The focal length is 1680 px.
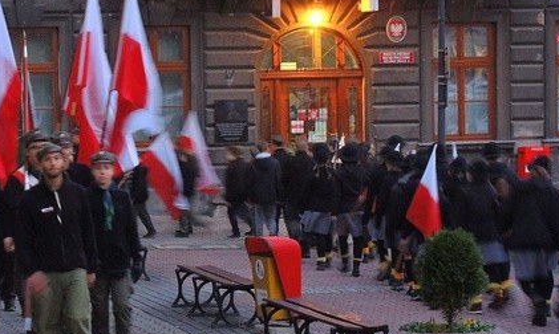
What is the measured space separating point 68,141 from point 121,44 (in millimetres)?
1644

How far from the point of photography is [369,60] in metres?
32.3

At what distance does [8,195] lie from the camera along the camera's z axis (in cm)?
1628

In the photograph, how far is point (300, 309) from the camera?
1420cm

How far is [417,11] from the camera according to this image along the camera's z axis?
32.4 m

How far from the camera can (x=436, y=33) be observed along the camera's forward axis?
107ft

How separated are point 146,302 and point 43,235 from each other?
643cm

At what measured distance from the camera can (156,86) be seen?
1669 cm

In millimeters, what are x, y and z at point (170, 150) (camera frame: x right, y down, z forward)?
(-1216, -185, 18787)

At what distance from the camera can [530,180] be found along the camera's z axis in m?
17.0

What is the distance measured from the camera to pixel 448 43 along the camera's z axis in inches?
1286

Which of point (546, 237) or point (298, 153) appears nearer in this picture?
point (546, 237)

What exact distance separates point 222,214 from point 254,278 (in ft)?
47.4

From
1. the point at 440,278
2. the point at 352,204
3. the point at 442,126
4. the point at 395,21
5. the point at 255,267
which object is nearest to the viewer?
the point at 440,278

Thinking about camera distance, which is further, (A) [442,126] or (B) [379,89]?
(B) [379,89]

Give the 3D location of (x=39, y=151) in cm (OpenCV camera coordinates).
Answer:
(-181, -11, 1262)

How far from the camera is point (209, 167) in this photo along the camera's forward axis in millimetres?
24060

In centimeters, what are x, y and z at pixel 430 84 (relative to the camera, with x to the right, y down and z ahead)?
(292, -160, 3260)

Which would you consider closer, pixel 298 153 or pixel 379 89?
pixel 298 153

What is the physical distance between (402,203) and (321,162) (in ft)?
12.7

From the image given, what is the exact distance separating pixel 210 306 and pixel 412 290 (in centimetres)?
241

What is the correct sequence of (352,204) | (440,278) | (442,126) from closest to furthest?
(440,278) → (352,204) → (442,126)

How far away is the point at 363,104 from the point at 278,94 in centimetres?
166
